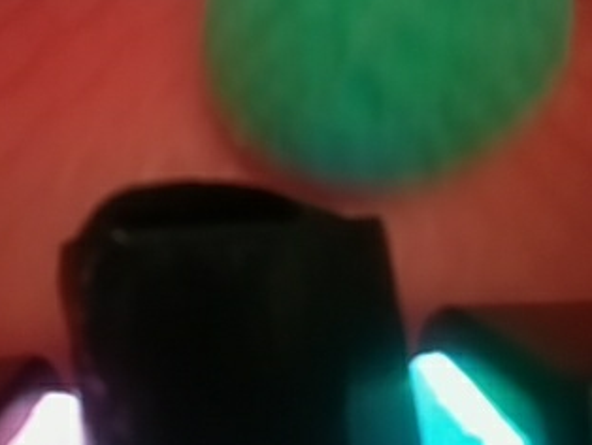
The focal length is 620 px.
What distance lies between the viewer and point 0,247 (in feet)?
0.283

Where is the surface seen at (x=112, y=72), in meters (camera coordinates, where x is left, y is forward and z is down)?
(0.027, 0.089, -0.022)

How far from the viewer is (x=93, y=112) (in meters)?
0.088

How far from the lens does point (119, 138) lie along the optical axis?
0.088 m

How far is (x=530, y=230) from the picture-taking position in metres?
0.092

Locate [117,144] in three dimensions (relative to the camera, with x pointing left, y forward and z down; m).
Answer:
(0.026, 0.088, -0.011)

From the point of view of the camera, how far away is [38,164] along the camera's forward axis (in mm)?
87

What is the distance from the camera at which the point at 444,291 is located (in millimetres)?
90

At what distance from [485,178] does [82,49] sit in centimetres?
6.2

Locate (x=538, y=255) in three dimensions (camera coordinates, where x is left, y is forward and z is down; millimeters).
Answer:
(-35, 92, 5)

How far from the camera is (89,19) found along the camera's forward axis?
8.9 cm

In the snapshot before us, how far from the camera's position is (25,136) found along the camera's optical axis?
87 millimetres

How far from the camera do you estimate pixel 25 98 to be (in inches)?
3.44
